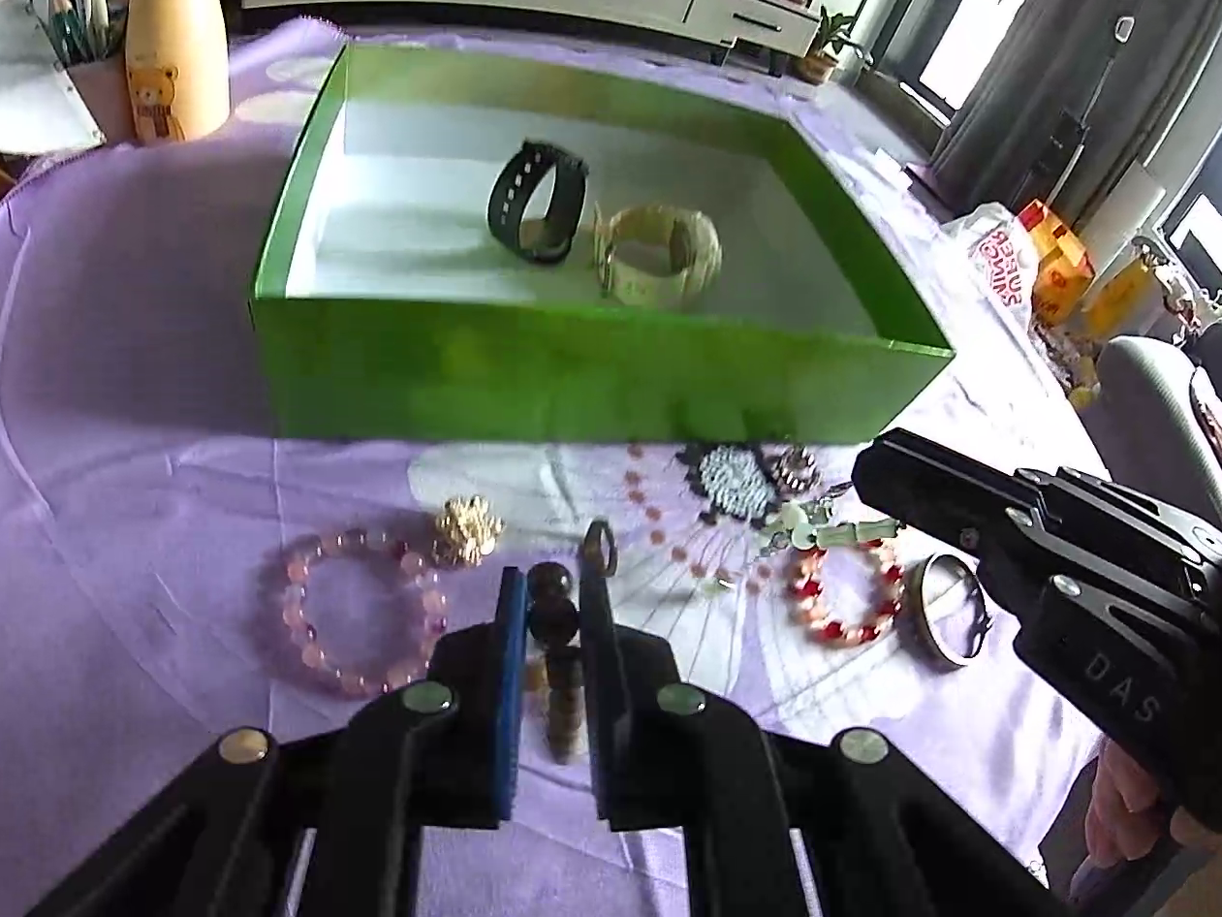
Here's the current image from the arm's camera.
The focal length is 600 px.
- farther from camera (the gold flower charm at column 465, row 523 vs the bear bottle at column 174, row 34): bear bottle
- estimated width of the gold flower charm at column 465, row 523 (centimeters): 2
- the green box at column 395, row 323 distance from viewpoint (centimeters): 17
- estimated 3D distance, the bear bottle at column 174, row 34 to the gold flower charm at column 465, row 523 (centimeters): 33
